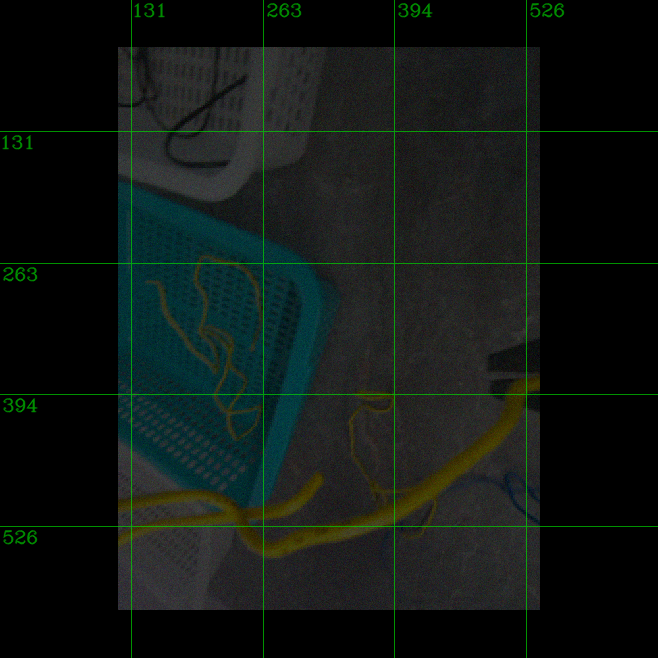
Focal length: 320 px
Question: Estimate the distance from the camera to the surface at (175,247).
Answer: 38.7 cm

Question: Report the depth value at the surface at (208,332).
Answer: 38.6 cm

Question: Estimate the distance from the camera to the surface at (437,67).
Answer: 24.2 cm

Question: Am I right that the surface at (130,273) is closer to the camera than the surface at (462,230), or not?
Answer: no

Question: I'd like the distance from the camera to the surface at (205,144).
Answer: 31.7 cm

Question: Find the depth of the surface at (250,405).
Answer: 38.8 cm

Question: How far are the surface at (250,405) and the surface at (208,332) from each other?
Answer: 10.0 cm

